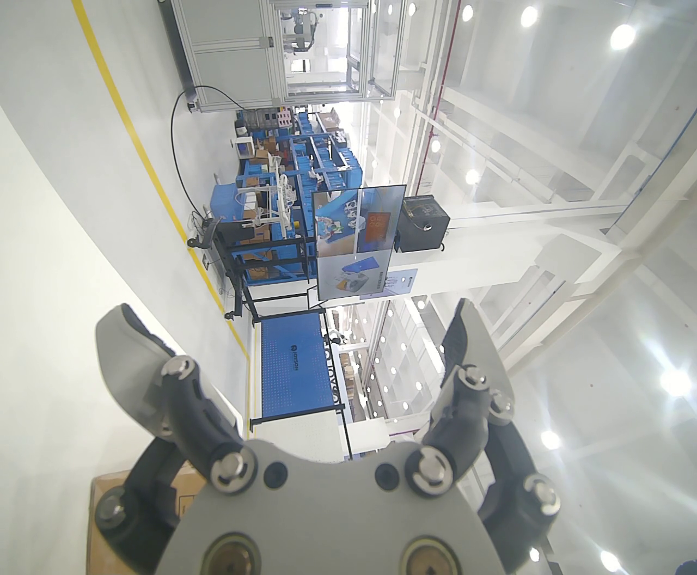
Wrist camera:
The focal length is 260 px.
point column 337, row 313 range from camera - 6.566 metres.
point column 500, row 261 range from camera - 3.785 metres.
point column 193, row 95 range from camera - 2.310 metres.
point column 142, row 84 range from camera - 1.544 metres.
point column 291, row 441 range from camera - 2.874 metres.
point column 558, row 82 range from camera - 3.663 metres.
